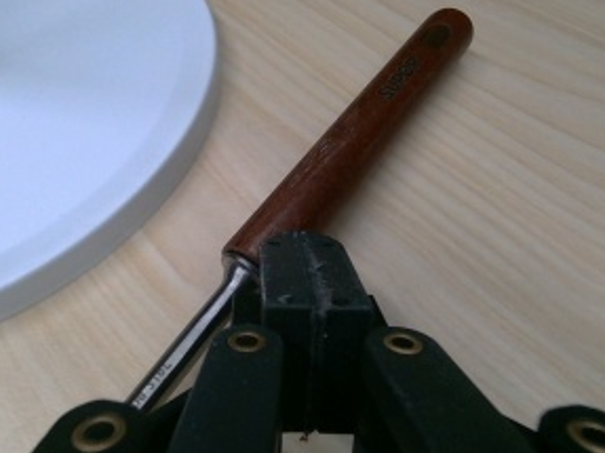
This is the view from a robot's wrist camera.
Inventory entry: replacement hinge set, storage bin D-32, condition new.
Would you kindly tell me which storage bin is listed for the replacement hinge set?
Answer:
The replacement hinge set is listed in storage bin D-32.
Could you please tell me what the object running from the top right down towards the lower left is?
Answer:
It is a utensil or tool with a brown wooden handle and a shiny metal shaft.
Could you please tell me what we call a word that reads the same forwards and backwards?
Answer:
It is called a palindrome.
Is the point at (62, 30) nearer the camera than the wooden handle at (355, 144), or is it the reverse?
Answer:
the wooden handle at (355, 144)
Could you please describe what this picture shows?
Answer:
A black gripper is positioned over a tool with a brown wooden handle and a metal shaft, which lies on a light wood-grain surface beside a white rounded object.
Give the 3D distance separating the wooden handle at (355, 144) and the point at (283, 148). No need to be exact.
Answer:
25 mm
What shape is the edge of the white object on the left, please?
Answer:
Its edge is curved, like part of a circle.
